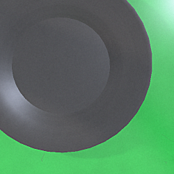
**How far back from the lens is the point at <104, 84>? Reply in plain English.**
Looking through the camera, the point at <104, 84> is about 0.269 metres away.

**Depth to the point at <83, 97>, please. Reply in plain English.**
The camera is separated from the point at <83, 97> by 0.271 metres.

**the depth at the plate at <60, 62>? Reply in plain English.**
Relative to the camera, the plate at <60, 62> sits at a depth of 0.260 metres.

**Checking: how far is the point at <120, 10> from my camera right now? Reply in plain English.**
In this image, the depth of the point at <120, 10> is roughly 0.241 metres.

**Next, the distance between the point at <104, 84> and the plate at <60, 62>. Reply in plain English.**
The point at <104, 84> and the plate at <60, 62> sit about 0.047 metres from each other.

